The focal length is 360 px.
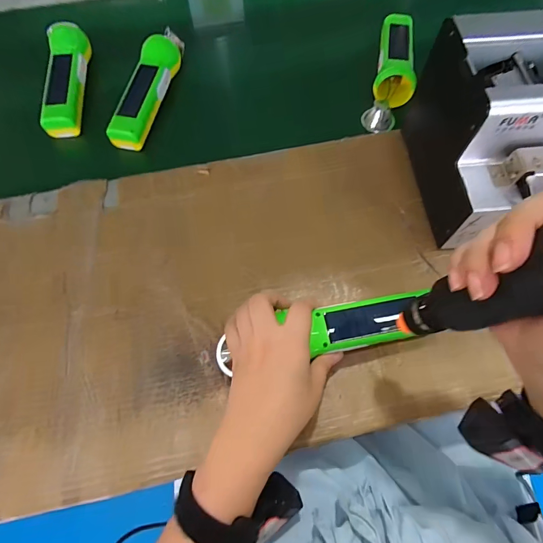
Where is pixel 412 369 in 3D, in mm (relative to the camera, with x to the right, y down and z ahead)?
(138, 95, 347)

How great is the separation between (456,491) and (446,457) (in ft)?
0.114

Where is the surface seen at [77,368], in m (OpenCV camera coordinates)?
(-0.191, 0.096, 0.351)

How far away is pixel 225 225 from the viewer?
0.416m

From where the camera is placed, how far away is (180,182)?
1.434ft

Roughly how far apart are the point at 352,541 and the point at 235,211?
33.0 centimetres

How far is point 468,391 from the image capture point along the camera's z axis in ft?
1.092

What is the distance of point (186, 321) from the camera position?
36.5 cm

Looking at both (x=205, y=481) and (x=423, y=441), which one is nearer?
(x=205, y=481)

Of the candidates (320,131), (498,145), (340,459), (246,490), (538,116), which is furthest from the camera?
(320,131)

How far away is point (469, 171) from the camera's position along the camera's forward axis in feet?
1.126

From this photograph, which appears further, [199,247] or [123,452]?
[199,247]

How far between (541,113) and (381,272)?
7.59 inches

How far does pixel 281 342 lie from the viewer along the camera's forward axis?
0.294 meters

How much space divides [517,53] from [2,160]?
2.630 ft

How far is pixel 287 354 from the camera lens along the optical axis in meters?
0.289

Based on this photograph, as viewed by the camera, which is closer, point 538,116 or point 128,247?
point 538,116

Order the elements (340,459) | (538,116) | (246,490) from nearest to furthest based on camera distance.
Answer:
(246,490) < (538,116) < (340,459)

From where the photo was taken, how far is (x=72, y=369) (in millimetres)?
351

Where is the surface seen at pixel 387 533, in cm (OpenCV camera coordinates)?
(8.3, 18.8, 25.7)

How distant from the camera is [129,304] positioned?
376 mm

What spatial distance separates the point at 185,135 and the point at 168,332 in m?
0.674

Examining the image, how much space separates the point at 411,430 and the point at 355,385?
4.70 inches
